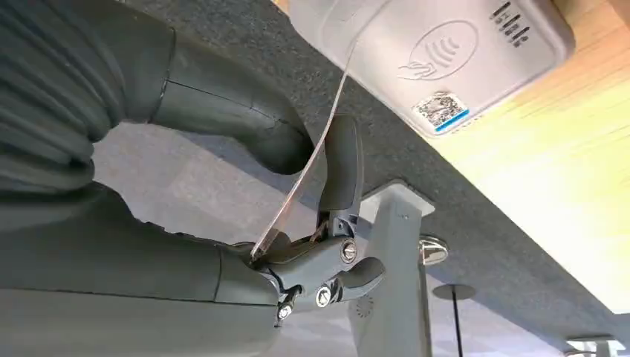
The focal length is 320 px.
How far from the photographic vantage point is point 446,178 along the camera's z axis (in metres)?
1.396

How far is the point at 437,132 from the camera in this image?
19.7cm

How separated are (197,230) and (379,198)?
1.226 metres

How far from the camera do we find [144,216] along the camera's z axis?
2.008 m

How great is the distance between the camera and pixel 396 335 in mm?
1127

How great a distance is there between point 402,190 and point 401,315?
0.520 m

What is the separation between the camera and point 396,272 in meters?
1.252

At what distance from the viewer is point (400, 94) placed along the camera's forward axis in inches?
7.11

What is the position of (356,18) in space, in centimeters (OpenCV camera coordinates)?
(1.9, -7.7, 15.2)

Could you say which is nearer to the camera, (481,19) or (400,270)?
(481,19)

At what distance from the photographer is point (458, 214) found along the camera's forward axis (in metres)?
1.587

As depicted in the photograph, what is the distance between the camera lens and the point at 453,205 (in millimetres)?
1534

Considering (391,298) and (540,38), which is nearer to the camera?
(540,38)

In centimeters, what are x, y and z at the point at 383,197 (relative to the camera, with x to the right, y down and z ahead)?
(31.0, 7.6, 146.5)

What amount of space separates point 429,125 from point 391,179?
1273 mm

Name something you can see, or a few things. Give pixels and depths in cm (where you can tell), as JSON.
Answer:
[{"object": "card", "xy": [312, 160]}, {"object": "sensor", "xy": [439, 56], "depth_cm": 15.9}]

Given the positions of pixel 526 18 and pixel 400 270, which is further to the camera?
pixel 400 270

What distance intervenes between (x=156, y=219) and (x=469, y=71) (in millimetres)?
2160
